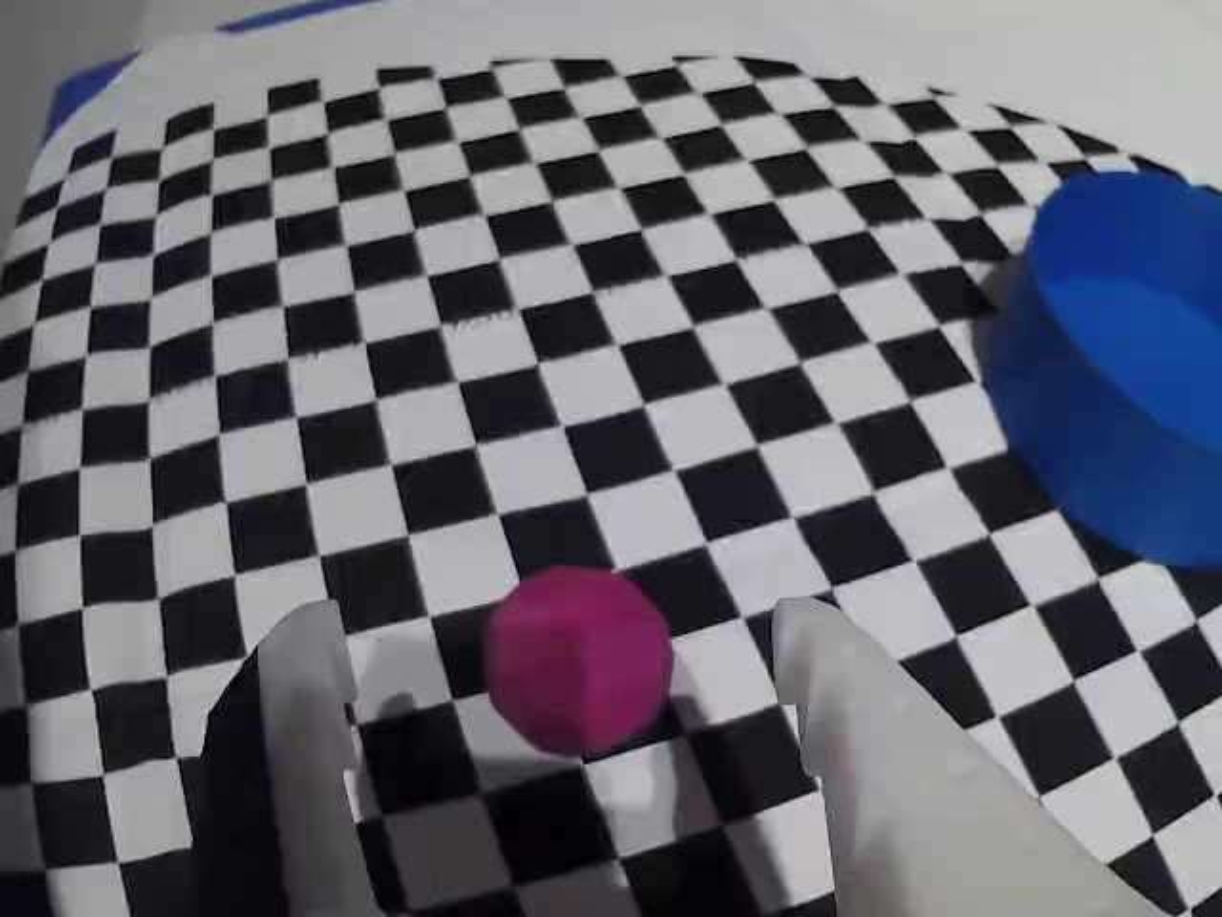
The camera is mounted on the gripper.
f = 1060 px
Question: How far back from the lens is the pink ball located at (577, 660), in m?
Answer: Its depth is about 0.175 metres.

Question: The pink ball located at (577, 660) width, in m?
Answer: Approximately 0.033 metres.

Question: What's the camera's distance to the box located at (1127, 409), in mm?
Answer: 200 millimetres or so.

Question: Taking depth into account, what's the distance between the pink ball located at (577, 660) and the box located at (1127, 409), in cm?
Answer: My estimate is 12.1 centimetres.

